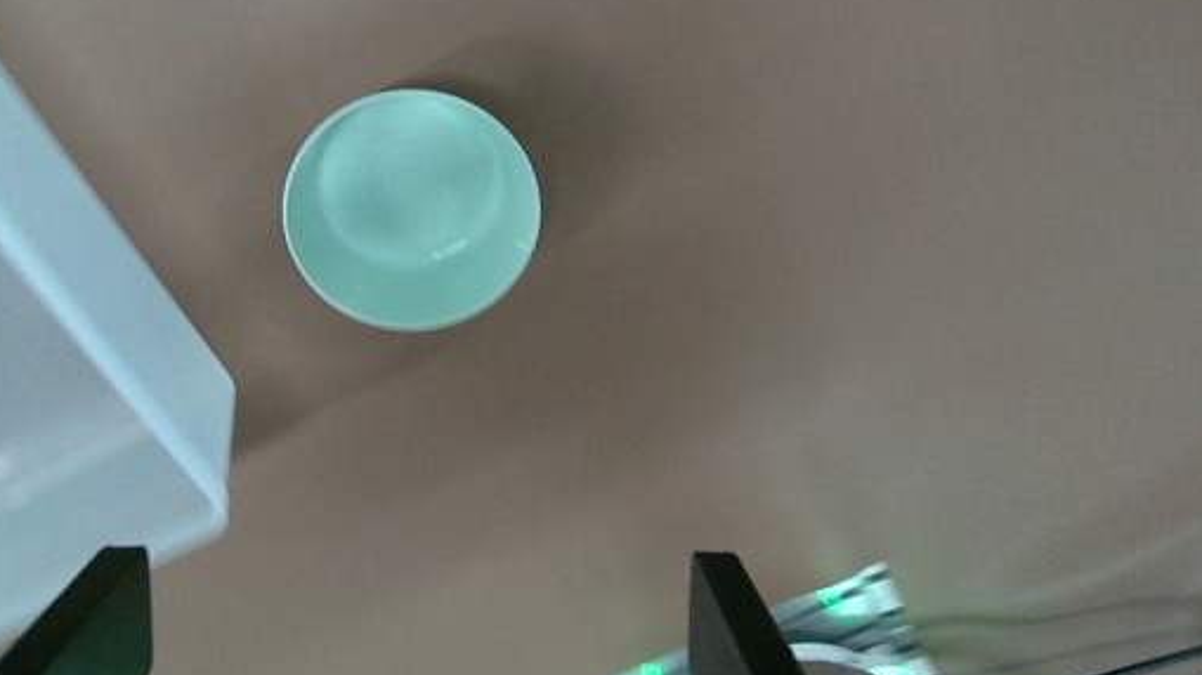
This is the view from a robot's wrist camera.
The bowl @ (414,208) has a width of 0.123 m.
